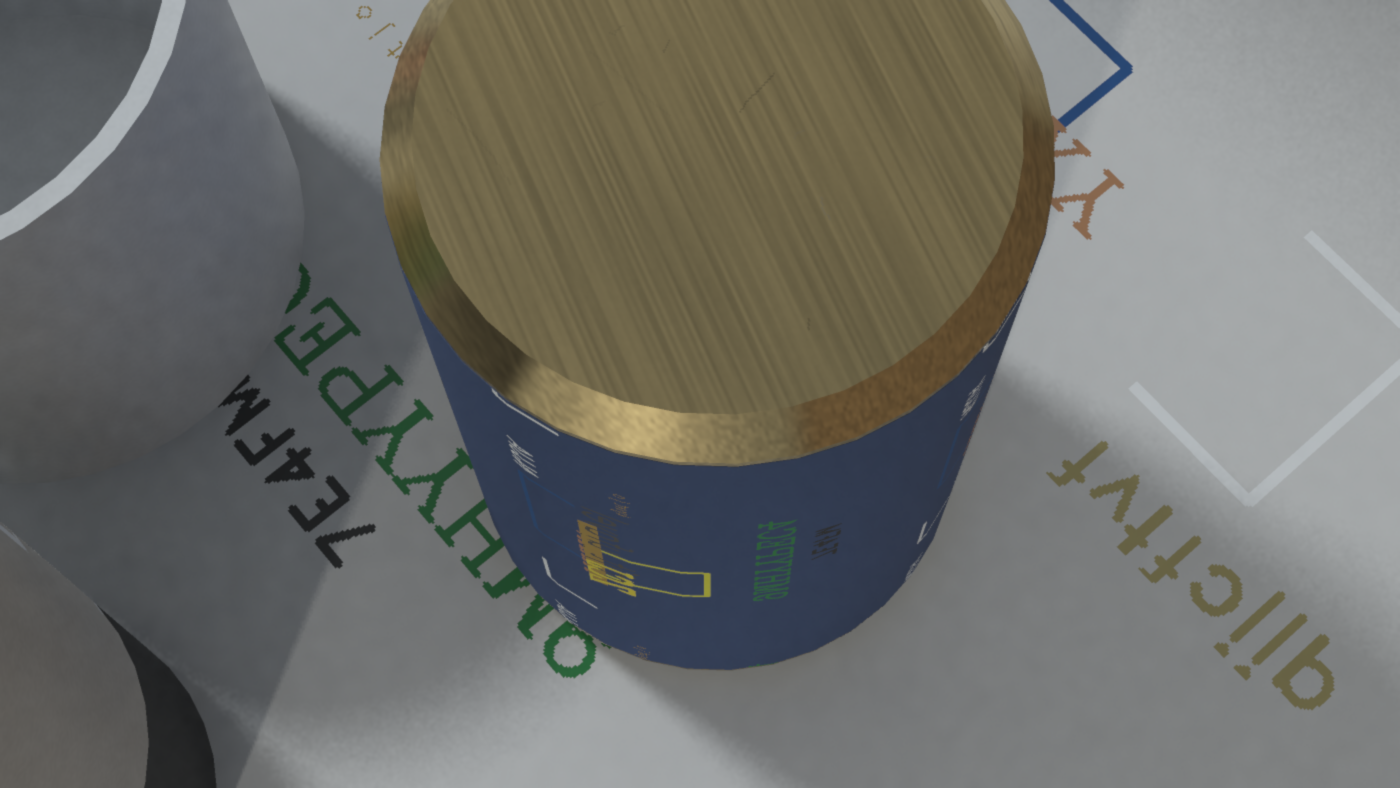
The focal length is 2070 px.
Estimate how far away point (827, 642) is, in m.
0.31
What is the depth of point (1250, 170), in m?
0.34
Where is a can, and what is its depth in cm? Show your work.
Location: (717, 291)
Edge pixels: (425, 335), (1008, 335)
Span in the image = 1008 - 425 = 583 px
Actual span ≈ 6.3 cm
Distance from the camera = focal length * actual span / span in the image = 2070 * 6.3 / 583 = 22.4 cm
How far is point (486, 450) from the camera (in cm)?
25.2
